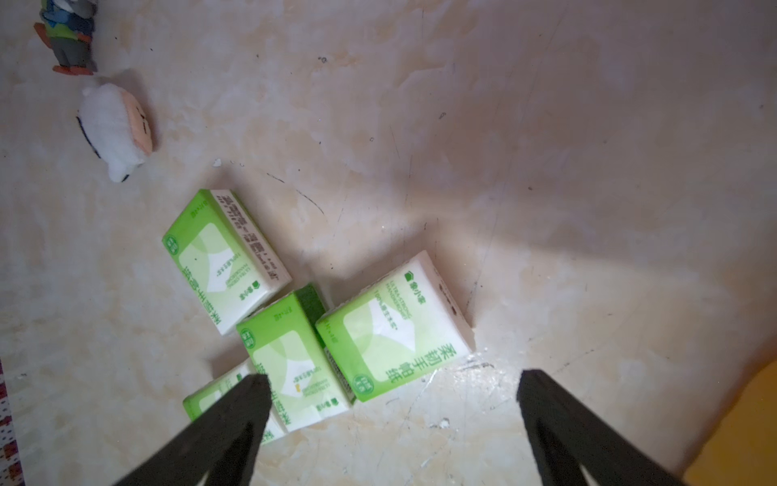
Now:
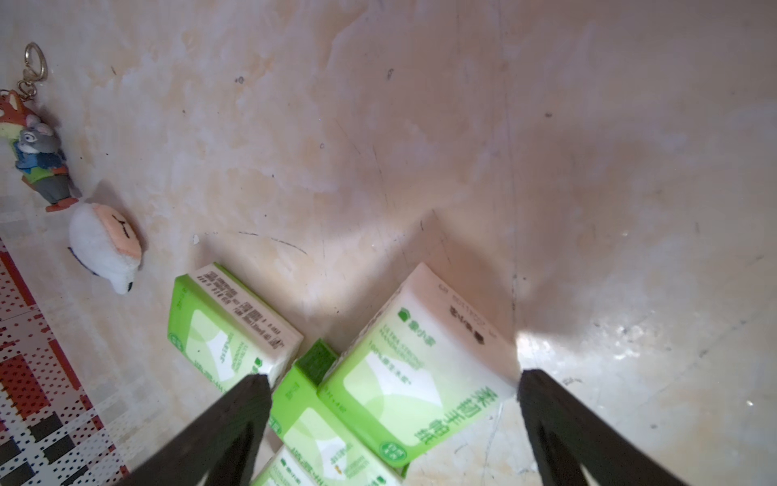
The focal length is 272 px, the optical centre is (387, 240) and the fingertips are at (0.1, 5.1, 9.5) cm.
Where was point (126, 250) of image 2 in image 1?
[142, 144]
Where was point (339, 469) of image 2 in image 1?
[299, 387]
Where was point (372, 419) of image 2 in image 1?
[357, 353]
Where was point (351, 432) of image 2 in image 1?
[326, 358]
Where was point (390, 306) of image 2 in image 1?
[398, 269]
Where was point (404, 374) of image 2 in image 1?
[394, 321]
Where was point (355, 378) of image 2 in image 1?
[354, 316]
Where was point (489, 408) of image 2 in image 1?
[445, 362]
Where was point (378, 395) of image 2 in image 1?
[368, 333]
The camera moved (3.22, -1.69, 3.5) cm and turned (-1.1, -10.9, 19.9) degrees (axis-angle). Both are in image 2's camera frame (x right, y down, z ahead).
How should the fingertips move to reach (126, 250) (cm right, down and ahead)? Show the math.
In image 1: (142, 144)
Lens distortion: small
With the camera's turn undone = (142, 144) rotated by (1.1, 10.9, -19.9) degrees = (206, 221)
Parallax in x = 206 - 126 = 80 px
Pixels from centre = 206 - 387 = -181 px
Depth = (focal length * move right - pixels from centre * move ahead) / parallax = (272 * 3.22 - (-181) * 3.5) / 80 = (875.84 - (-633.5)) / 80 = 1509.34 / 80 = 18.9 cm
Right of the camera = (x - centre x) * depth / focal length = (126 - 387) * 18.9 / 272 = -18.1 cm
Down from the camera = (y - centre y) * depth / focal length = (250 - 240) * 18.9 / 272 = 0.7 cm
Offset = (right, down, depth) - fingertips = (-18.1, 0.7, 18.9) - (0.1, 5.1, 9.5) = (-18.2, -4.4, 9.4) cm
If I closed now, would that point be between the fingertips? no
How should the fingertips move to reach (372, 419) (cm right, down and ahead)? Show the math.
In image 1: (357, 353)
Lens distortion: small
With the camera's turn undone = (357, 353) rotated by (1.1, 10.9, -19.9) degrees = (447, 343)
Parallax in y = 343 - 419 = -76 px
Pixels from centre = 343 - 240 = 103 px
Depth = (focal length * move down - pixels from centre * move ahead) / parallax = (272 * (-1.69) - 103 * 3.5) / (-76) = (-459.68 - 360.5) / (-76) = -820.18 / (-76) = 10.8 cm
Right of the camera ≈ -0.6 cm
Down from the camera ≈ 6.6 cm
Offset = (right, down, depth) - fingertips = (-0.6, 6.6, 10.8) - (0.1, 5.1, 9.5) = (-0.7, 1.5, 1.3) cm
If I closed now, would that point be between the fingertips? no
